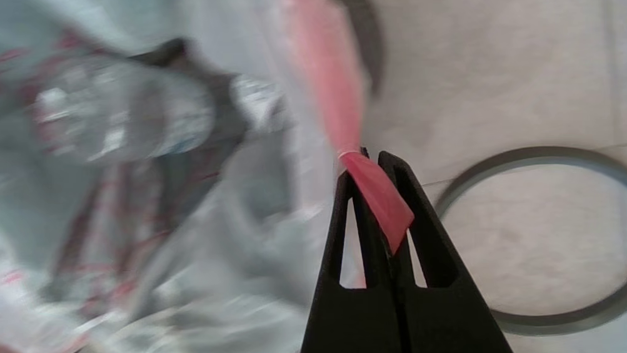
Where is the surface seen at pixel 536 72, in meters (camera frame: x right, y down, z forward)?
(0.202, -0.094, 0.347)

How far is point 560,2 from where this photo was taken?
315mm

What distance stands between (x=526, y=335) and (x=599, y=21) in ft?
1.250

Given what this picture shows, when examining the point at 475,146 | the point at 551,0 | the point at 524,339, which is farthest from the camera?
the point at 524,339

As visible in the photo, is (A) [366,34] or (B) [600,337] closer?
(A) [366,34]

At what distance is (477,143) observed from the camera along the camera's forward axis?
0.395m

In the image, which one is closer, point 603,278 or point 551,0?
point 551,0

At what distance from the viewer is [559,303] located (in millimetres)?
470

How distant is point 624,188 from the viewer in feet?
1.239

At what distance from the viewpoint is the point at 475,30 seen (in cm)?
34.3

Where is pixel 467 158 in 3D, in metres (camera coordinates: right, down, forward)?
(0.160, -0.018, 0.404)

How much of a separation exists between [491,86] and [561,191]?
13.7cm

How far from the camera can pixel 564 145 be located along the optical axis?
1.220ft

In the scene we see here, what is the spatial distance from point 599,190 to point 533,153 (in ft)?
0.270

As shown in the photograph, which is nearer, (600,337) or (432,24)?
(432,24)

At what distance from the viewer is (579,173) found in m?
0.380

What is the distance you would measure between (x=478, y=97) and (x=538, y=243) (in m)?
0.188

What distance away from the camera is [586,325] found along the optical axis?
0.465 m

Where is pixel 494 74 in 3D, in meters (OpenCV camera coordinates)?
(0.167, -0.094, 0.358)

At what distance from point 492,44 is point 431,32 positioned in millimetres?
56

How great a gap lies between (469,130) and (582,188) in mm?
132

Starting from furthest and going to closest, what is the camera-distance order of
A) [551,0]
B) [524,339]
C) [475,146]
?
[524,339] > [475,146] > [551,0]

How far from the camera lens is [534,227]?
42.1 centimetres
